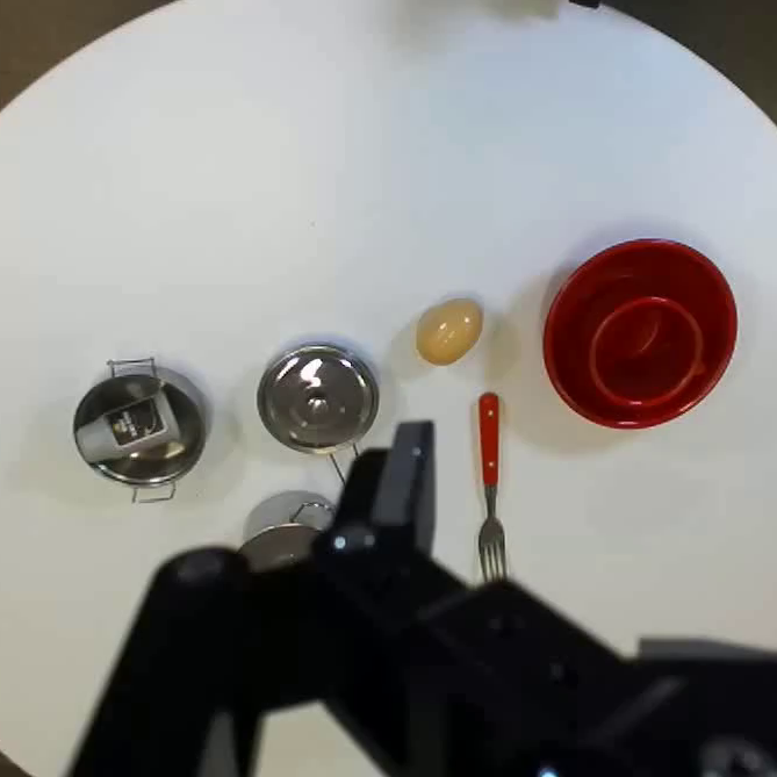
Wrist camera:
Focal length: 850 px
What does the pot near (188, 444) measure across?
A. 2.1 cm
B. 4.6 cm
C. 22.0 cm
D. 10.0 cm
D. 10.0 cm
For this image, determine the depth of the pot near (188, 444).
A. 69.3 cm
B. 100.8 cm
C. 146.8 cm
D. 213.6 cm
A. 69.3 cm
